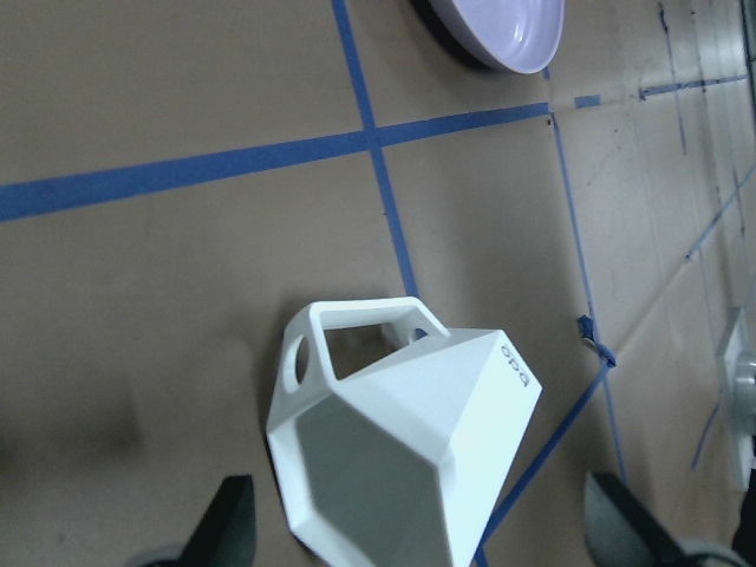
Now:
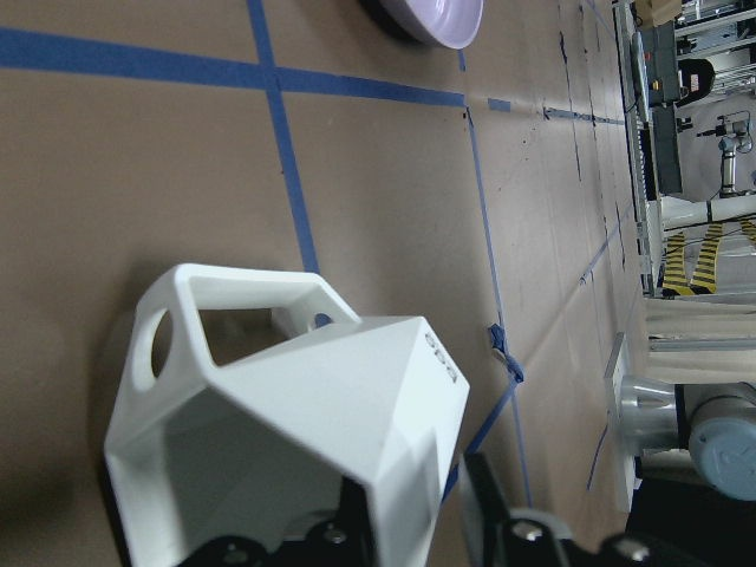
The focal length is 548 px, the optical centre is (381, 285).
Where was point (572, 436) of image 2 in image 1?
[674, 416]
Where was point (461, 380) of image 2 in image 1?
[533, 383]
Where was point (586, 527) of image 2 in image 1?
[690, 507]
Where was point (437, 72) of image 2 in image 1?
[520, 88]
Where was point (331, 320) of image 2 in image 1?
[426, 334]
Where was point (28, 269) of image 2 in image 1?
[222, 316]
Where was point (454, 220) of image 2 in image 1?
[539, 223]
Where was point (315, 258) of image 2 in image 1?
[414, 278]
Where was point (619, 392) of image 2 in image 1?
[734, 370]
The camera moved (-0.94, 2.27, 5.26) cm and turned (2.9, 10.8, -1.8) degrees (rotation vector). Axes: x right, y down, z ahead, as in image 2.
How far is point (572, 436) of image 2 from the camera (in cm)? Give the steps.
Same point in image 1: (674, 416)
Lens distortion: small
Without the rotation = (674, 416) rotated by (-2.9, -10.8, 1.8) degrees = (551, 442)
Disparity in x = 551 - 572 = -21 px
Pixels from centre = 551 - 381 = 170 px
Depth = (focal length × move right - pixels from centre × move ahead) / disparity = (548 × (-0.94) - 170 × 5.26) / (-21) = (-515.12 - 894.2) / (-21) = -1409.32 / (-21) = 67.1 cm
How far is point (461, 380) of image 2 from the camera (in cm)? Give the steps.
Same point in image 1: (533, 383)
Lens distortion: small
Without the rotation = (533, 383) rotated by (-2.9, -10.8, 1.8) degrees = (424, 411)
Disparity in x = 424 - 461 = -37 px
Pixels from centre = 424 - 381 = 43 px
Depth = (focal length × move right - pixels from centre × move ahead) / disparity = (548 × (-0.94) - 43 × 5.26) / (-37) = (-515.12 - 226.18) / (-37) = -741.3 / (-37) = 20.0 cm
